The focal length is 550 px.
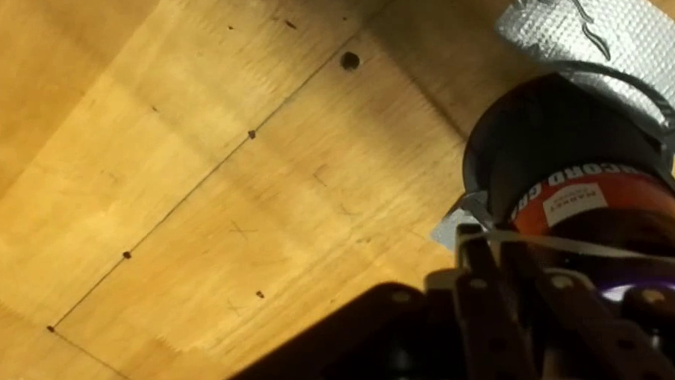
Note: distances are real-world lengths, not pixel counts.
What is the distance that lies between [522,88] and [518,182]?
6.3 cm

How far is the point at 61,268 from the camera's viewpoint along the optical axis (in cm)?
38.3

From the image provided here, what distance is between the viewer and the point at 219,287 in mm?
369

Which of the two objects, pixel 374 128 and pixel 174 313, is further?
pixel 174 313

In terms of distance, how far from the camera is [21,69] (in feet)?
1.022

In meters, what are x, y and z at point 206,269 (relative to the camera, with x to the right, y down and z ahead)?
(-0.083, 0.051, 0.362)

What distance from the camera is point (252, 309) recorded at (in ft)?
1.229

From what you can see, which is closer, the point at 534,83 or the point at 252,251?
the point at 534,83

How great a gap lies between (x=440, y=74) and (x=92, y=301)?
28.5 cm

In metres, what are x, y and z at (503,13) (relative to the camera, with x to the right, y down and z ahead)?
(0.078, -0.083, 0.252)

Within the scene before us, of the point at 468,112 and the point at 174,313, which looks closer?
the point at 468,112

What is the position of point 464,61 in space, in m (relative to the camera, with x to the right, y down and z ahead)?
(0.063, -0.064, 0.267)

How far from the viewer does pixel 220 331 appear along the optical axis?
0.390 meters

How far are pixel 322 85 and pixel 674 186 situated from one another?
0.561 ft

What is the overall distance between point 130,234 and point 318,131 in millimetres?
145

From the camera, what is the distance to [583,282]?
4.91 inches

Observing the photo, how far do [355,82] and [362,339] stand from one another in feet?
0.643

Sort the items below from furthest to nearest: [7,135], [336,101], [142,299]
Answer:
1. [142,299]
2. [7,135]
3. [336,101]

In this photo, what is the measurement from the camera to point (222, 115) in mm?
305

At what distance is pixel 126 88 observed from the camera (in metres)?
0.306

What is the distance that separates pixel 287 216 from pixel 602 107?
18.4 centimetres

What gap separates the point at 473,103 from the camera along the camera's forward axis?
0.907ft

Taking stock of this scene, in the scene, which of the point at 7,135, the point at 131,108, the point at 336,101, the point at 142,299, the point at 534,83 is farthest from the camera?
the point at 142,299
